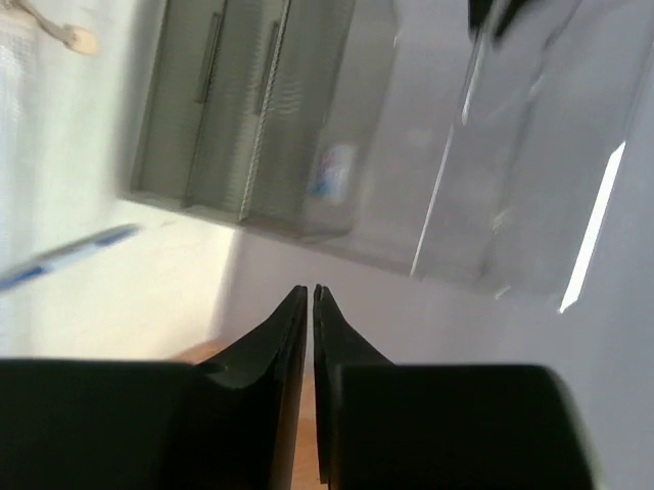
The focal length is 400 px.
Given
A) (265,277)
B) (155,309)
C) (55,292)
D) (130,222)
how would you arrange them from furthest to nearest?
1. (265,277)
2. (155,309)
3. (130,222)
4. (55,292)

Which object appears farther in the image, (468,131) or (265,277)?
(265,277)

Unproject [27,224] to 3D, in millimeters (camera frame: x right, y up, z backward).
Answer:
(-193, 17, -255)

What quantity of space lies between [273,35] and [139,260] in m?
0.231

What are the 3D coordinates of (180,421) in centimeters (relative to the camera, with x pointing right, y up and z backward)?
(-1.2, -1.4, -3.2)

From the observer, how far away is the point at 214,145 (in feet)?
1.037

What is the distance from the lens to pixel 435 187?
1.676 feet

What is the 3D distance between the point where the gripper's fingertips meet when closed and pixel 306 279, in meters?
0.416

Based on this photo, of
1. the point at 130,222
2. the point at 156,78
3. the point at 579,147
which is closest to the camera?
the point at 156,78

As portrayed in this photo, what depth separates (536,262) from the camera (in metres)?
0.497

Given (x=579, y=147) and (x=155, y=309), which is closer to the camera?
(x=155, y=309)

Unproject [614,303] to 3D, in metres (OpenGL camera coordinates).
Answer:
(0.344, -0.063, -0.473)

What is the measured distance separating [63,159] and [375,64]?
1.111ft

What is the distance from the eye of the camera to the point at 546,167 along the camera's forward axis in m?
0.492

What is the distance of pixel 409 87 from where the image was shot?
474 mm

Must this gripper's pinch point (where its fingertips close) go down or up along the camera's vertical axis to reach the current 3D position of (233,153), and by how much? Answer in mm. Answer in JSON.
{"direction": "up", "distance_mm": 93}

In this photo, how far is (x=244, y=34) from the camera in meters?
0.305

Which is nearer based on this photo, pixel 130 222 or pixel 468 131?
pixel 130 222

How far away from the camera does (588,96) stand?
47.9cm

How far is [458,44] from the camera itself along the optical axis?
1.525 ft

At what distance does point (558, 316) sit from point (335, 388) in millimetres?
545

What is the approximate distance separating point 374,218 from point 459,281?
0.448 feet

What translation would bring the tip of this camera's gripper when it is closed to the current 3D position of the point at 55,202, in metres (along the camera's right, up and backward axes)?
(-0.181, 0.050, -0.123)

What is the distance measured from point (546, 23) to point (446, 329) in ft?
1.317

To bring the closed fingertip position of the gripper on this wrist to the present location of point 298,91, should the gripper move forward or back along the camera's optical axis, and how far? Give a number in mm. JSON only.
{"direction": "forward", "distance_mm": 148}

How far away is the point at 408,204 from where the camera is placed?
20.37 inches

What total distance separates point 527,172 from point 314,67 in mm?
332
